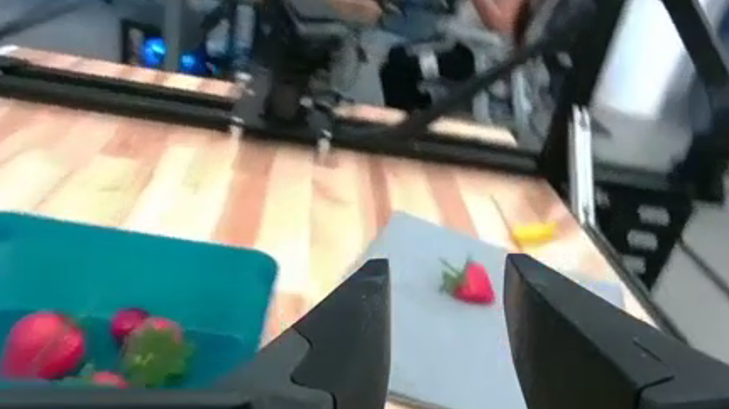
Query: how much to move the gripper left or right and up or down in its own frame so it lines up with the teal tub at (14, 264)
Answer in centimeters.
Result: 25.1 to the left, 10.9 down
